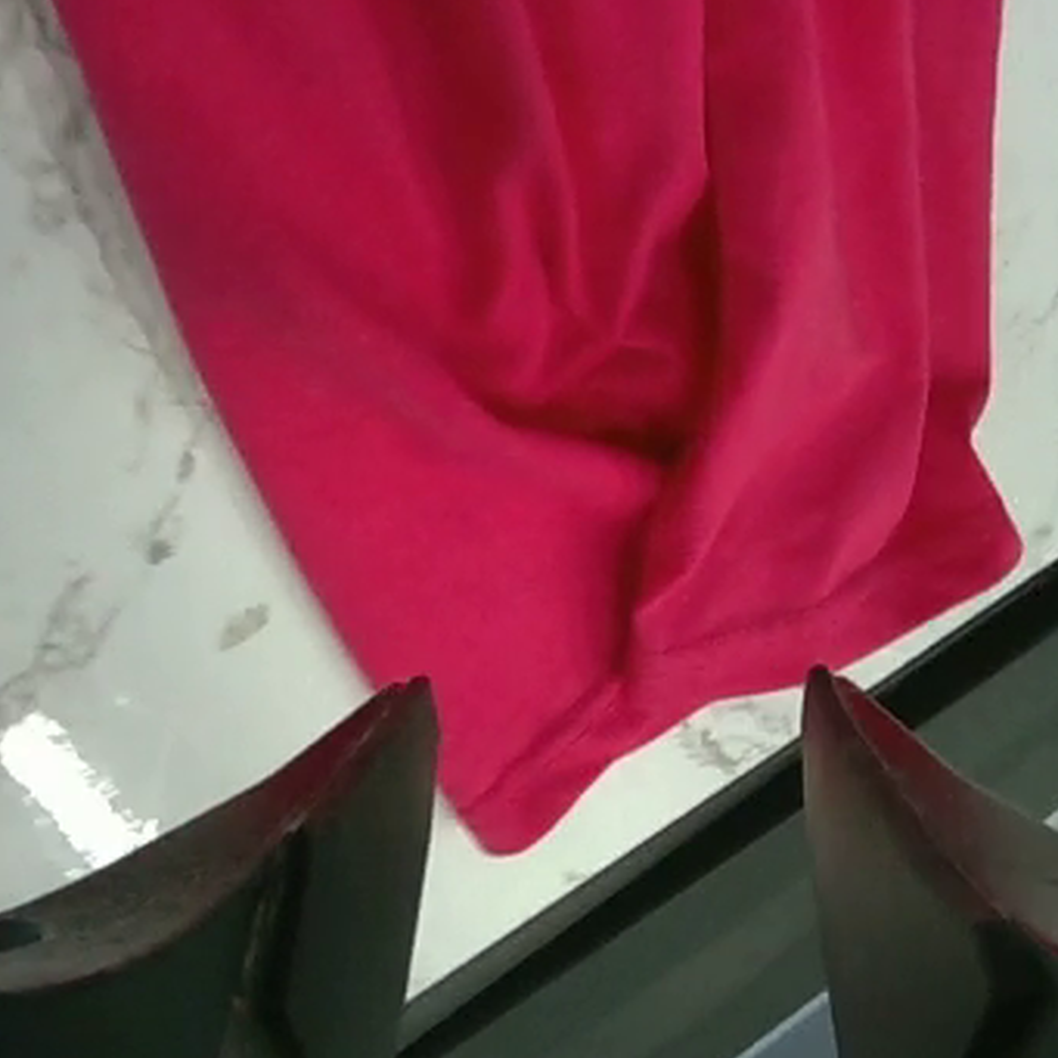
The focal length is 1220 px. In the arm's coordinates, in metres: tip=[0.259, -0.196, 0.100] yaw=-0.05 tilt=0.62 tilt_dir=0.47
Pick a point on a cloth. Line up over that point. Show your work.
Cloth: at (547, 128)
Going straight down, the gripper lands at: (362, 437)
Error right in the image ≈ 0.031 m
Error up in the image ≈ 0.050 m
Image right, in the arm's axes = (cos(yaw), sin(yaw)) = (cos(-0.05), sin(-0.05)) = (0.999, -0.050)
Image up, in the arm's axes = (-sin(yaw), cos(yaw)) = (0.050, 0.999)
Move = error right × image right + error up × image up = 0.031 × (0.999, -0.050) + 0.050 × (0.050, 0.999) = (0.033, 0.048) m
Target = tip + move = (0.259, -0.196) + (0.033, 0.048) = (0.292, -0.148) m
Length of the move = √(0.033² + 0.048²) = 0.058 m
Lined up to begin with (within 0.02 m)? 0.058 ≥ 0.02, so no
